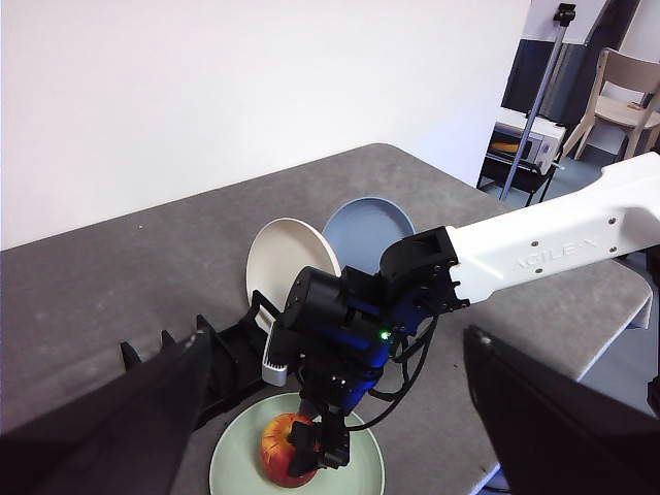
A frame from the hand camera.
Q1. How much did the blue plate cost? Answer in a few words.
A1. Can't tell from the photo.

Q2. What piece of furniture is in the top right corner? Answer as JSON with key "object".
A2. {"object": "chair"}

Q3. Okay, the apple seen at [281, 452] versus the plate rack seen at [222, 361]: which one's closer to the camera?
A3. apple

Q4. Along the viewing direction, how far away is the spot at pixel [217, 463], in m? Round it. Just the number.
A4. 0.54

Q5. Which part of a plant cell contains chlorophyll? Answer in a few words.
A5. The chloroplasts.

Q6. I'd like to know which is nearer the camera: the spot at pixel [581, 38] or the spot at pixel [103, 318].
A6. spot at pixel [103, 318]

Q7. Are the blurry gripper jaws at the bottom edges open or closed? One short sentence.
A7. The gripper is open.

